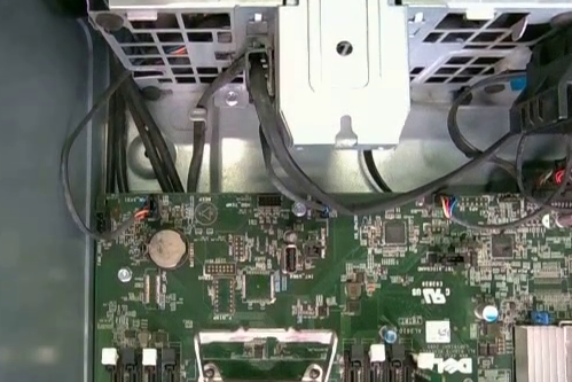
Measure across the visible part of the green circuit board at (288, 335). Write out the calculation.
True size ≈ 22.4 cm
Opposite edges: (95, 328), (512, 344)
Size in the image = √((512 − 95)² + (344 − 328)²) = 417 px
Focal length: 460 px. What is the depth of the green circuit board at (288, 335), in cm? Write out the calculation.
Depth = focal length × true size / size in the image = 460 × 22.4 / 417 = 24.7 cm
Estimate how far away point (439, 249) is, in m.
0.245
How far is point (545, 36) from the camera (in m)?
0.194
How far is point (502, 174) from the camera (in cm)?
25.8
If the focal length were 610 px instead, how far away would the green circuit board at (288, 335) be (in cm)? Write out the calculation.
Depth = focal length × true size / size in the image = 610 × 22.4 / 417 = 32.8 cm
